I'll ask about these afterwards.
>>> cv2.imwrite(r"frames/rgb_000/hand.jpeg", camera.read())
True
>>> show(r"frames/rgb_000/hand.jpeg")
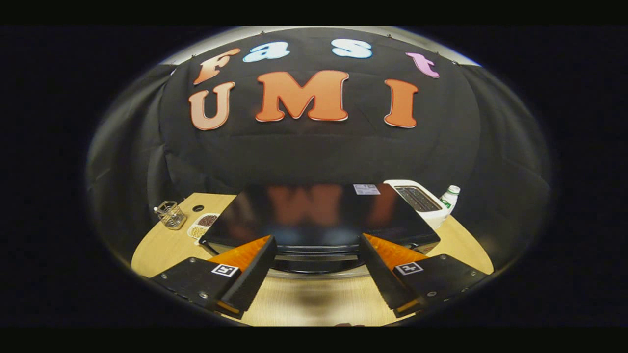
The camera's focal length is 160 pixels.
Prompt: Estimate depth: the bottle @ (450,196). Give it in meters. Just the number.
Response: 0.362

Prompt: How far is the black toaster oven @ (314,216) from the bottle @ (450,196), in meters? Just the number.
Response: 0.424

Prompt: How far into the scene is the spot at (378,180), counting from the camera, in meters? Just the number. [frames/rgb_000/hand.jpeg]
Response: 0.759

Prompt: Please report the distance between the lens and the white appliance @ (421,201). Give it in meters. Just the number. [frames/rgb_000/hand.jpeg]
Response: 0.355

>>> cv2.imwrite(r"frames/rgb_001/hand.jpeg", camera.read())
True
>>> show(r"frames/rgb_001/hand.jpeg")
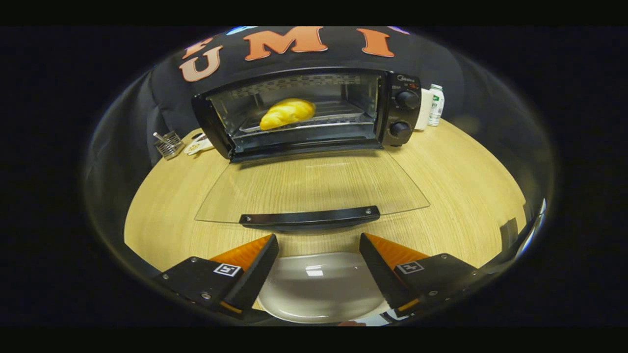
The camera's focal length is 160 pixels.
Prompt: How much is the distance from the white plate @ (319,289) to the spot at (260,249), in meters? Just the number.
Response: 0.074

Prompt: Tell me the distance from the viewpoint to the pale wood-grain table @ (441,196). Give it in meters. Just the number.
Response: 0.199

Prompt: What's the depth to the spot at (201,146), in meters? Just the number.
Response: 0.366

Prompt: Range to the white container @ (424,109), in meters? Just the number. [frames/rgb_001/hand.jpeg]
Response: 0.305

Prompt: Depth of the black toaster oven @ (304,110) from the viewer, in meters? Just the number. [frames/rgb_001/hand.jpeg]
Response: 0.223

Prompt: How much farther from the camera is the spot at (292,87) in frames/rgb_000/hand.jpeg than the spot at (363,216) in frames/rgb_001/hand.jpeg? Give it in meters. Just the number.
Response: 0.391

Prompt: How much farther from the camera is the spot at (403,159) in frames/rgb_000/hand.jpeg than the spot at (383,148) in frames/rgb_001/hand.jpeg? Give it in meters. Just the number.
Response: 0.434

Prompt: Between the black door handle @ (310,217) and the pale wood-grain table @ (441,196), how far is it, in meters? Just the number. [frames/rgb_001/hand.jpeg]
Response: 0.209

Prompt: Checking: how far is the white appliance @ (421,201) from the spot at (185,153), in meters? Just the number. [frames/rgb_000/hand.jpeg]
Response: 1.159

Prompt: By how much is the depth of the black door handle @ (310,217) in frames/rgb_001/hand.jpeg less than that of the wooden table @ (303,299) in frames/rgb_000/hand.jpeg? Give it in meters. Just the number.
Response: 0.071

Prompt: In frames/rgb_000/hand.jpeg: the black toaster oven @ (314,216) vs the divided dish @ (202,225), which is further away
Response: divided dish

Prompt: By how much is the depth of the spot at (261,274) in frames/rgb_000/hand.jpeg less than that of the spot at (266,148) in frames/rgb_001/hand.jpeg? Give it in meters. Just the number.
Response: 0.181

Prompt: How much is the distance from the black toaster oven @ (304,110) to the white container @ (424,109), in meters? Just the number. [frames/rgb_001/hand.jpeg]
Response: 0.322

